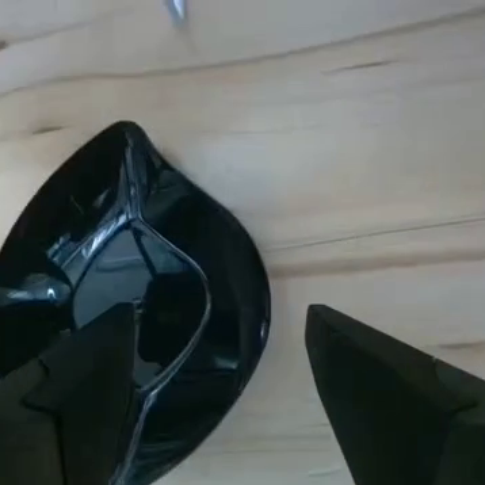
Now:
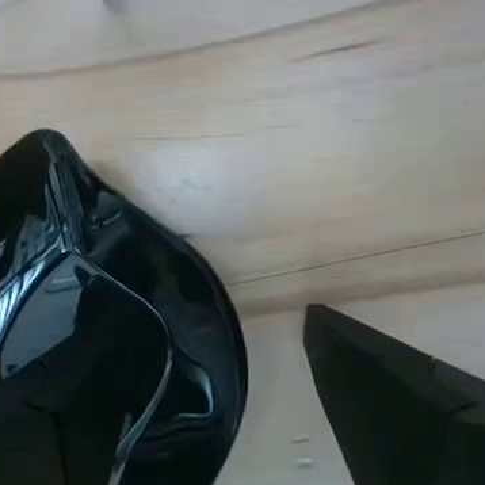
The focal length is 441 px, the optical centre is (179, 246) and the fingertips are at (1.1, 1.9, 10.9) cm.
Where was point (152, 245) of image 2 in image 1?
[201, 217]
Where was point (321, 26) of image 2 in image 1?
[351, 46]
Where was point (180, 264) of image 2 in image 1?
[223, 233]
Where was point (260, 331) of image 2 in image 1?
[284, 290]
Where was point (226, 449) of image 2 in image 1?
[241, 388]
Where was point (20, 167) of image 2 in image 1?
[104, 150]
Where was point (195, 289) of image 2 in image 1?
[234, 254]
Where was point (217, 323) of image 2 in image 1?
[250, 283]
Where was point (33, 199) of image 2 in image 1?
[110, 176]
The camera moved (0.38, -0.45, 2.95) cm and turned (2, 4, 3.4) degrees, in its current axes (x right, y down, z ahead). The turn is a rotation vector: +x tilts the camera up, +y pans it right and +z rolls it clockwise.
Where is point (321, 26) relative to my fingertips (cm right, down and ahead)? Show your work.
Same point in image 1: (351, 46)
Lens distortion: small
Corrected for the turn = (351, 46) rotated by (-2, -4, -3.4) degrees = (303, 60)
Shift in y = 60 - 26 = 34 px
Pixels from centre = 60 - 246 = -186 px
Depth = (focal length * move down - pixels from centre * move ahead) / shift = (441 * (-0.45) - (-186) * 2.95) / 34 = (-198.45 - (-548.7)) / 34 = 350.25 / 34 = 10.3 cm
Right of the camera = (x - centre x) * depth / focal length = (321 - 179) * 10.3 / 441 = 3.3 cm
Down from the camera = (y - centre y) * depth / focal length = (26 - 246) * 10.3 / 441 = -5.1 cm
Offset = (right, down, depth) - fingertips = (3.3, -5.1, 10.3) - (1.1, 1.9, 10.9) = (2.2, -7.0, -0.6) cm
Would the fingertips close on that exact spot? no
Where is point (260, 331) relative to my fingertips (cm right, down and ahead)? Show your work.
Same point in image 1: (284, 290)
Lens distortion: small
Corrected for the turn = (284, 290) rotated by (-2, -4, -3.4) degrees = (255, 300)
Shift in y = 300 - 331 = -31 px
Pixels from centre = 300 - 246 = 54 px
Depth = (focal length * move down - pixels from centre * move ahead) / shift = (441 * (-0.45) - 54 * 2.95) / (-31) = (-198.45 - 159.3) / (-31) = -357.75 / (-31) = 11.5 cm
Right of the camera = (x - centre x) * depth / focal length = (260 - 179) * 11.5 / 441 = 2.1 cm
Down from the camera = (y - centre y) * depth / focal length = (331 - 246) * 11.5 / 441 = 2.2 cm
Offset = (right, down, depth) - fingertips = (2.1, 2.2, 11.5) - (1.1, 1.9, 10.9) = (1.0, 0.3, 0.6) cm
Would the fingertips close on that exact spot? yes
